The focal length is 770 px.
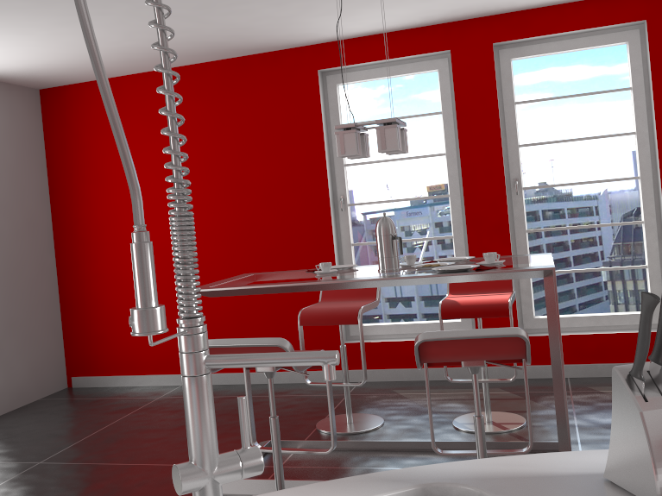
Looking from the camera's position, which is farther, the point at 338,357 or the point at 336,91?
the point at 336,91

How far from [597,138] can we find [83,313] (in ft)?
14.2

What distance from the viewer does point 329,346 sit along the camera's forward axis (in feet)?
19.5

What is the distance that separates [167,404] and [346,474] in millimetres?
2190

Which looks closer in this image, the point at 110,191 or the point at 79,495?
the point at 79,495

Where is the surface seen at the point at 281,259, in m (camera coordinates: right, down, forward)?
(-0.39, 0.09, 5.99)

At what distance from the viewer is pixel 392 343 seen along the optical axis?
582cm

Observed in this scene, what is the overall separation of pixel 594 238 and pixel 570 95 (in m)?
1.03

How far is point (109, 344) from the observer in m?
6.45

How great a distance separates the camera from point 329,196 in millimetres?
5862

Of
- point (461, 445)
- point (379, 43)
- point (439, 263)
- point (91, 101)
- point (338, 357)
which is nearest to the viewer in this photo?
point (338, 357)

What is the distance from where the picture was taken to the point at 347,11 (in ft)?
16.2

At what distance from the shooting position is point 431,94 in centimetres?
573

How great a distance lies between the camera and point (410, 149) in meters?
5.80

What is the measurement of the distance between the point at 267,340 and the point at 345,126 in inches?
48.8

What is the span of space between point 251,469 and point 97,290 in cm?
569

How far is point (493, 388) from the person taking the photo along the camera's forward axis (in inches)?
211

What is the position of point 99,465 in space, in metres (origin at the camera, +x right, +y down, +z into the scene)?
(-1.31, 1.24, 4.33)

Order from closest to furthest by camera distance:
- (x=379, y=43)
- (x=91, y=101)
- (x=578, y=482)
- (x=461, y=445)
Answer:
(x=578, y=482)
(x=461, y=445)
(x=379, y=43)
(x=91, y=101)

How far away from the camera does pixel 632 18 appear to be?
5.23 m

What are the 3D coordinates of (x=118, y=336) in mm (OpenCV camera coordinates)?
(-1797, 753, 6418)

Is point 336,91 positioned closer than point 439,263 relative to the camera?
No

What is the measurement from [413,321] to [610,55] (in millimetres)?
2361
